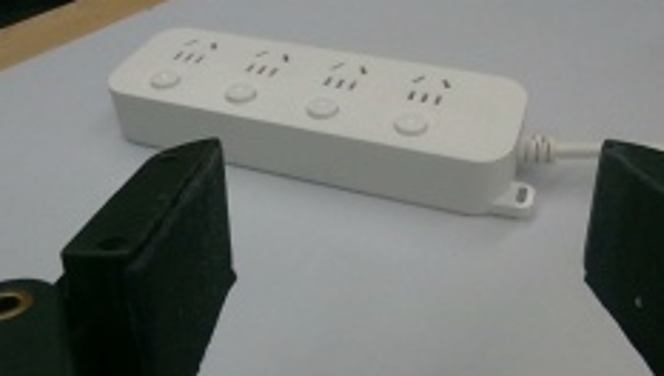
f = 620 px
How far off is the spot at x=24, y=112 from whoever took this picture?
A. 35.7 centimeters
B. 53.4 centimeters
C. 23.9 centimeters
A. 35.7 centimeters
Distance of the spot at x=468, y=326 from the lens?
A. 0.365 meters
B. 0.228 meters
B. 0.228 meters
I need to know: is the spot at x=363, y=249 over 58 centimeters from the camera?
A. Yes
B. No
B. No
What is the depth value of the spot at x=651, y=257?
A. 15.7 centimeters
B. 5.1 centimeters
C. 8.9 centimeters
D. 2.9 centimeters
C. 8.9 centimeters
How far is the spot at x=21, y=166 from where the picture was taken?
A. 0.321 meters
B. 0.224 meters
A. 0.321 meters
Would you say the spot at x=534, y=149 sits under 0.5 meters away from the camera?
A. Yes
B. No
A. Yes
